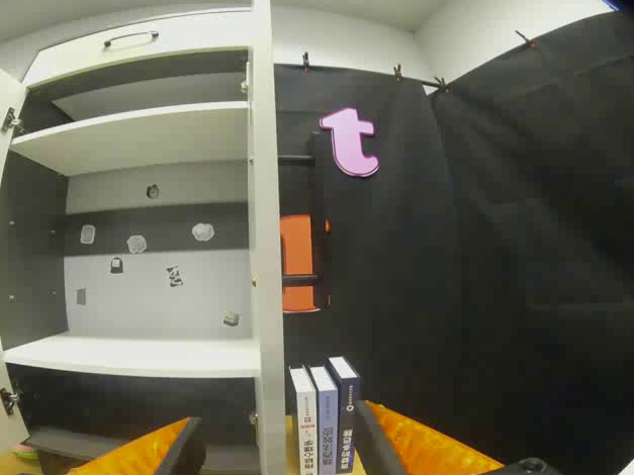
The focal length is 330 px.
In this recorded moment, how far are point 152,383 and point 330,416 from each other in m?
0.51

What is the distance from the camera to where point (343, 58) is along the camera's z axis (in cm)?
139.0

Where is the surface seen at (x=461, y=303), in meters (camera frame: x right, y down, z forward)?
(0.522, 0.247, 1.049)

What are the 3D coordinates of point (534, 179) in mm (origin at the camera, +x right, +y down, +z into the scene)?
(674, -226, 821)

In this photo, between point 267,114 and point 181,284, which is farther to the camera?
point 181,284

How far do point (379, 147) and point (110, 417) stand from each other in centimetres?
122.1

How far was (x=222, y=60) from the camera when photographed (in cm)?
53.8

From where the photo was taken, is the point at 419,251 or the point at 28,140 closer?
the point at 28,140

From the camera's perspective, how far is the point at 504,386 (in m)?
0.81

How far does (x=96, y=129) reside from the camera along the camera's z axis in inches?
18.11

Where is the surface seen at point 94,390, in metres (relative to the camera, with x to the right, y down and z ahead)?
(-0.577, 0.445, 0.607)

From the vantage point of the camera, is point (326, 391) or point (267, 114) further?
point (326, 391)

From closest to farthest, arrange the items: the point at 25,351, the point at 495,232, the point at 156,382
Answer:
1. the point at 25,351
2. the point at 156,382
3. the point at 495,232

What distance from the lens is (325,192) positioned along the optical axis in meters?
1.03

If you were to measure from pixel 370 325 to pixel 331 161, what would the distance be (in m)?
0.62

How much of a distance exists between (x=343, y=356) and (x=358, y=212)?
1.708ft

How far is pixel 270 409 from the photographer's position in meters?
0.19

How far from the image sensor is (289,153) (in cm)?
104.4

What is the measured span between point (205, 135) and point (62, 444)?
0.77m

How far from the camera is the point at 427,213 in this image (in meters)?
1.08

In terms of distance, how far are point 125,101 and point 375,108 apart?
865 millimetres

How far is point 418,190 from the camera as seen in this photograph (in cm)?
109.2

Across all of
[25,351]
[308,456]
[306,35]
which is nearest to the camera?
[25,351]
